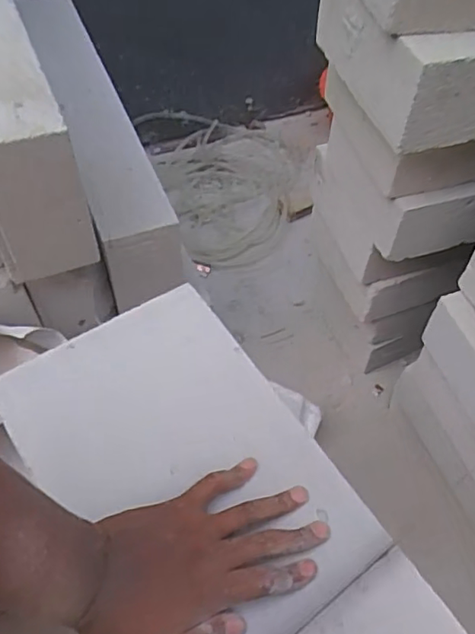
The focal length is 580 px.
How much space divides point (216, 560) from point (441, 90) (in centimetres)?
40.5

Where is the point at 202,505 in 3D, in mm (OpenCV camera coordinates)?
(-24, 138, 435)

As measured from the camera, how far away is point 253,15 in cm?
116.6

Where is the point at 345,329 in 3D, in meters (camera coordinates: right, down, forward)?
(0.211, 0.023, 1.102)

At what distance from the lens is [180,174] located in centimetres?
129.8

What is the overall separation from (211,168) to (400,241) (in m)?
0.723

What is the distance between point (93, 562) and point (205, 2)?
3.451 feet

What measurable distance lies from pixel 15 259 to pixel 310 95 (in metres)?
0.900

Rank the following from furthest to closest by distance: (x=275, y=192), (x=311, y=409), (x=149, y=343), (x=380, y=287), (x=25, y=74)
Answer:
(x=275, y=192) → (x=311, y=409) → (x=380, y=287) → (x=25, y=74) → (x=149, y=343)

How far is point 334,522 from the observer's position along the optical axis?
0.444 m

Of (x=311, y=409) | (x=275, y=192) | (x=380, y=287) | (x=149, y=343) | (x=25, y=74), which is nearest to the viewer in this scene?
(x=149, y=343)

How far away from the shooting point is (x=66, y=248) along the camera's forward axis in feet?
2.215

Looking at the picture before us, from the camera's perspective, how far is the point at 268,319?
3.715 ft

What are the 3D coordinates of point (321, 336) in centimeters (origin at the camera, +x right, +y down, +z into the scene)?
(16.4, 3.6, 110.6)

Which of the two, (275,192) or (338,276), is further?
(275,192)

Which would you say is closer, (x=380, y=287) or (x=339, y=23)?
(x=339, y=23)

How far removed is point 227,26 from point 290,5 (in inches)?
5.32

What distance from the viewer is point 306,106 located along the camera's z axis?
53.75 inches

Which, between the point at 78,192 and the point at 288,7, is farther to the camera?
the point at 288,7

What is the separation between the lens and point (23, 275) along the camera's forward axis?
27.29 inches

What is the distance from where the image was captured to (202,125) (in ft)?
4.433

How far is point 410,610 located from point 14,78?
58.3cm

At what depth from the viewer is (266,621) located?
411 mm
